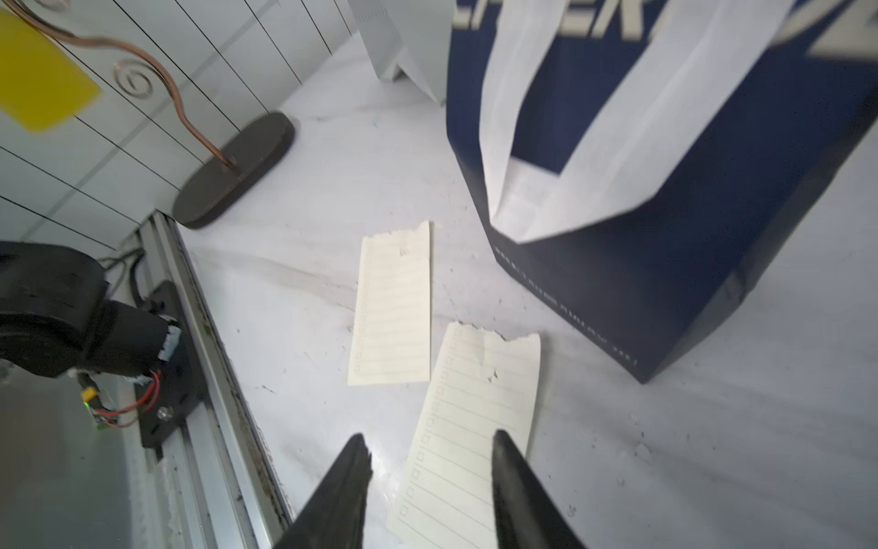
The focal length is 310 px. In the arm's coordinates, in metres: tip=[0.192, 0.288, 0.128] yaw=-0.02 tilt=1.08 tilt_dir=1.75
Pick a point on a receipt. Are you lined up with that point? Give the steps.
Receipt: pixel (479, 389)
Spot straight below the gripper: (492, 469)
Error right in the picture ≈ -0.003 m
Error up in the picture ≈ 0.043 m
Picture right, in the arm's axes = (cos(yaw), sin(yaw)) = (cos(-0.02), sin(-0.02)) = (1.000, -0.020)
Picture up, in the arm's axes = (-sin(yaw), cos(yaw)) = (0.020, 1.000)
Move = error right · picture right + error up · picture up = -0.003 · (1.000, -0.020) + 0.043 · (0.020, 1.000) = (-0.002, 0.043) m
Target = tip + move = (0.192, 0.288) + (-0.002, 0.043) = (0.190, 0.331) m
Distance to move = √((-0.002)² + 0.043²) = 0.043 m
Lined up (within 0.02 m)? 0.043 ≥ 0.02, so no
